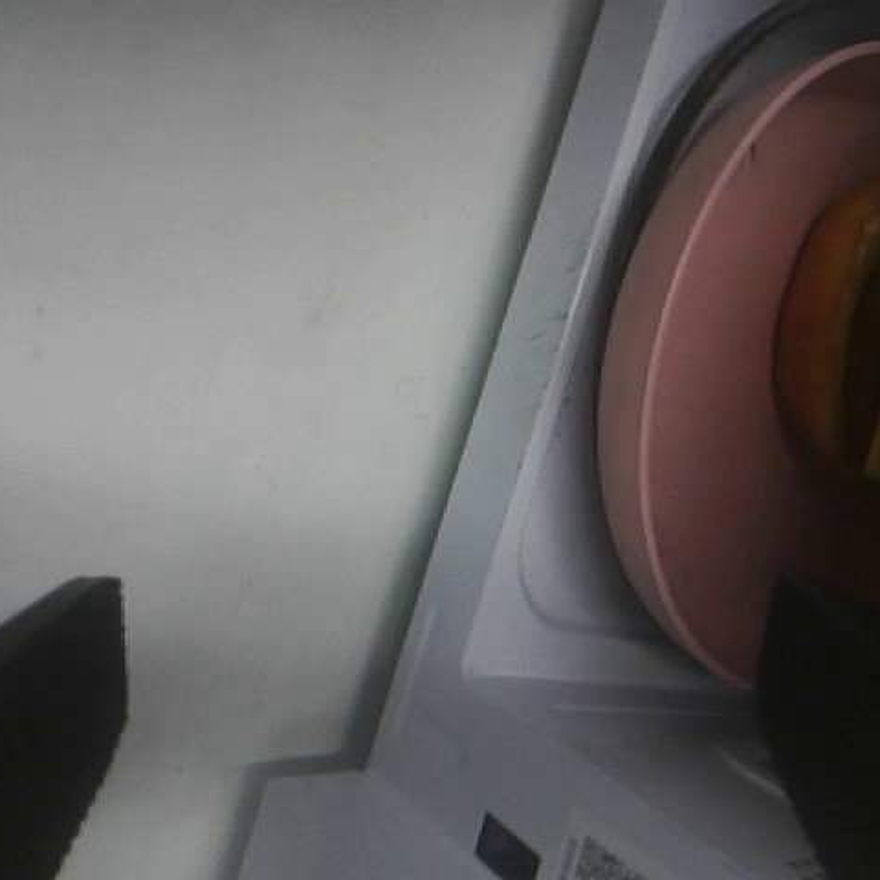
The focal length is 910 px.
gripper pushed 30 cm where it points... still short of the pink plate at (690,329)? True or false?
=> false
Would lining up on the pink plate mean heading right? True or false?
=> true
